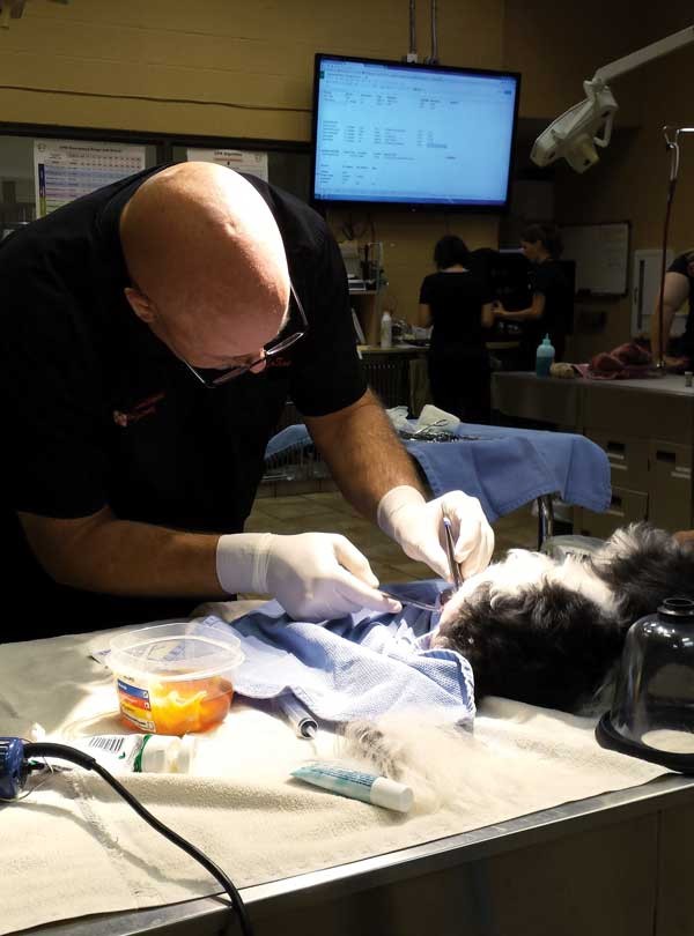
The white tube at x=139, y=752 — depth (m)? Roughly is fine.

1.4 m.

Can I get the width of the white latex glove at x=302, y=572 (m)? Roughly is fine.

0.1 m.

Does the white tube at x=139, y=752 surpass 0.02 m in width? Yes or no?

Yes.

